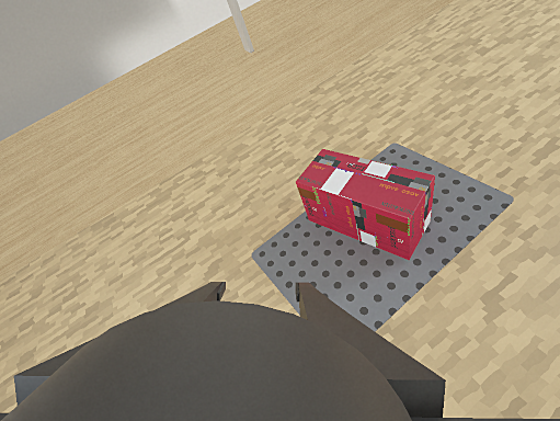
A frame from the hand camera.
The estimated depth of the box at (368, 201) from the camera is 39.0 cm.
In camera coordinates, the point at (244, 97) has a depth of 280.2 cm.
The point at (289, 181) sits 59.2 cm from the camera.
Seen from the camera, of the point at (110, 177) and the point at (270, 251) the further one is the point at (110, 177).
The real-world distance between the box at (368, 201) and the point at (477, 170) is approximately 22.3 cm.
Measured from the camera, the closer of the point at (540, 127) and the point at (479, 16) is the point at (540, 127).
